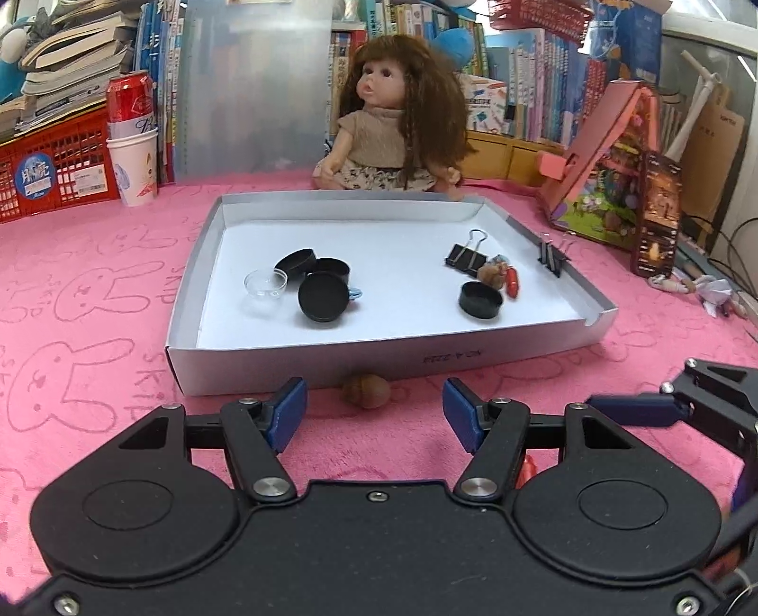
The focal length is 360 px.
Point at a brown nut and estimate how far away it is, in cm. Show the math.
Position in the image: (366, 391)
Endpoints: (341, 392), (391, 392)
Size in pixels = 391 - 341 = 50 px
True size ≈ 2.6 cm
Depth = focal length × true size / size in pixels = 360 × 2.6 / 50 = 18.7 cm
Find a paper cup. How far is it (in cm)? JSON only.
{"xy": [132, 142], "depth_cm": 33.9}
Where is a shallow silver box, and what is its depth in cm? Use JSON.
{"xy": [331, 361], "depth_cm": 17.5}
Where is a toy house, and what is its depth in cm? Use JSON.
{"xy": [612, 180], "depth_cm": 40.1}
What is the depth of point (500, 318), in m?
0.259
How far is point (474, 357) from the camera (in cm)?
20.3
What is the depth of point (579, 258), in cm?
38.4
